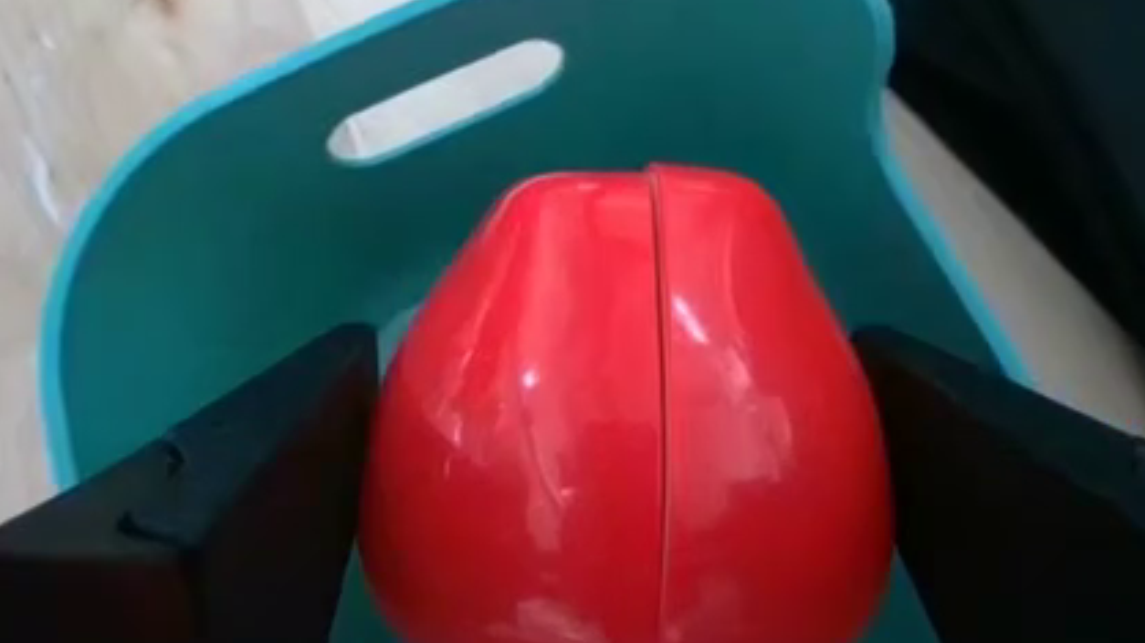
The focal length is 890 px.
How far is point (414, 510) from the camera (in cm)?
8.4
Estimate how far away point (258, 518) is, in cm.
7.0
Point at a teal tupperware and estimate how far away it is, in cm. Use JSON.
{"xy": [184, 212], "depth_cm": 10.8}
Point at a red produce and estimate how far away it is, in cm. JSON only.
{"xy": [620, 436], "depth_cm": 8.1}
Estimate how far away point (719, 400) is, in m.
0.082
